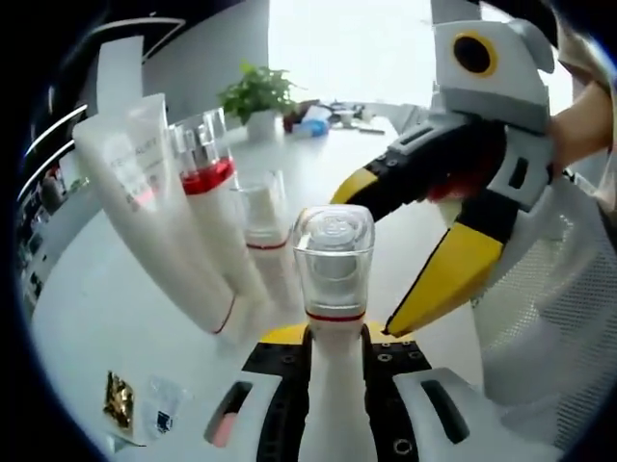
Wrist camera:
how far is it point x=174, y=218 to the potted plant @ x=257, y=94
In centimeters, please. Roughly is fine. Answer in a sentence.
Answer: Point x=174, y=218 and the potted plant @ x=257, y=94 sit about 81 centimeters from each other.
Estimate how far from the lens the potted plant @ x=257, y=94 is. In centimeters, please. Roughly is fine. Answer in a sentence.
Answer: The estimated depth of the potted plant @ x=257, y=94 from the camera is 64 centimeters.
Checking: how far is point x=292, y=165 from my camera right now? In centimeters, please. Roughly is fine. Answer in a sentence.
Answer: The camera depth at point x=292, y=165 is 48 centimeters.
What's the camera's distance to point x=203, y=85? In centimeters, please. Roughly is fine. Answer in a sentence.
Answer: Along the camera's viewing axis, point x=203, y=85 is 161 centimeters out.
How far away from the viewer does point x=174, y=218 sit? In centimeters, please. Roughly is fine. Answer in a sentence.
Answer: The distance between the lens and point x=174, y=218 is 9 centimeters.
